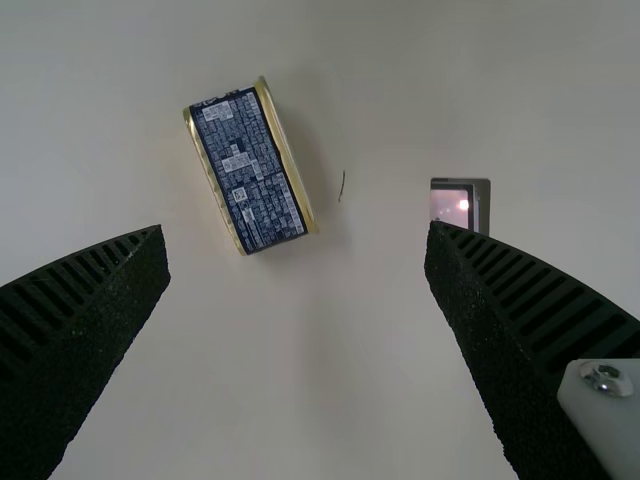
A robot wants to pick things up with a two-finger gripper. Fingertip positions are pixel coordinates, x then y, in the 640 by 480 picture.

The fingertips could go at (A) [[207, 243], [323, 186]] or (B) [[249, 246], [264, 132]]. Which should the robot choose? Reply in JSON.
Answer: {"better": "A", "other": "too_narrow"}

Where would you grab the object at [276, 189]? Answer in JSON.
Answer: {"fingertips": [[196, 193], [303, 154]]}

